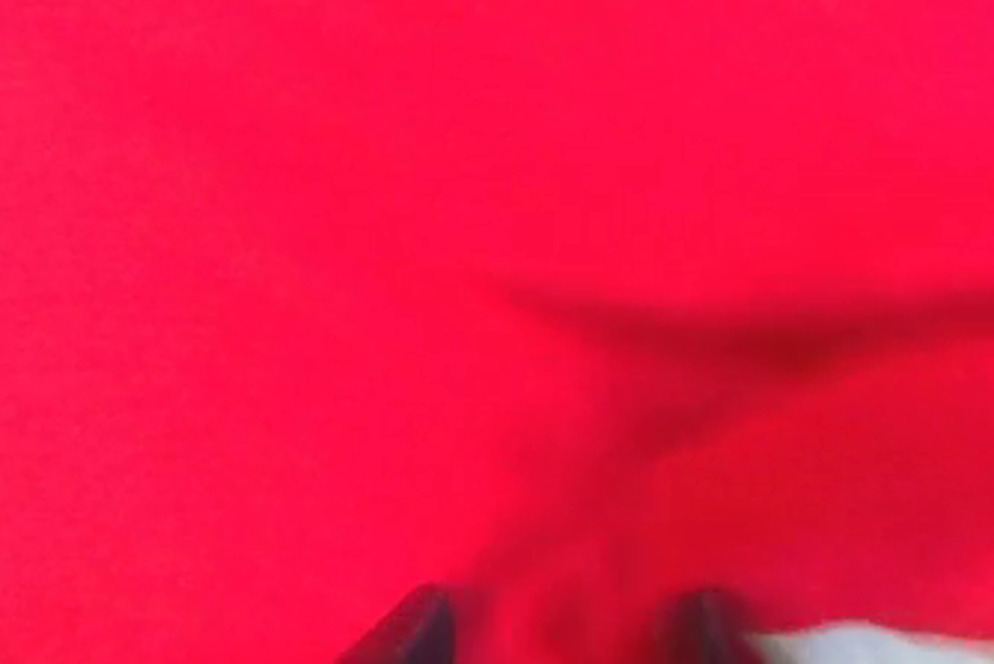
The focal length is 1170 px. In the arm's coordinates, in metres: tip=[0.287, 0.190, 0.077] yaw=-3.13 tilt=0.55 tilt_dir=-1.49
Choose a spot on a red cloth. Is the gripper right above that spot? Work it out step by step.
Red cloth: at (254, 189)
Where the gripper would land: (592, 463)
Offset right in the picture ~ -0.055 m
Offset up in the picture ~ 0.047 m
Picture right, in the arm's axes = (cos(yaw), sin(yaw)) = (cos(-3.13), sin(-3.13)) = (-1.000, -0.012)
Picture up, in the arm's axes = (-sin(yaw), cos(yaw)) = (0.012, -1.000)
Move = offset right * picture right + offset up * picture up = -0.055 * (-1.000, -0.012) + 0.047 * (0.012, -1.000) = (0.056, -0.046) m
Target = tip + move = (0.287, 0.190) + (0.056, -0.046) = (0.343, 0.144) m
Distance to move = sqrt(0.056**2 + (-0.046)**2) = 0.072 m
Lined up (within 0.02 m)? 0.072 >= 0.02, so no
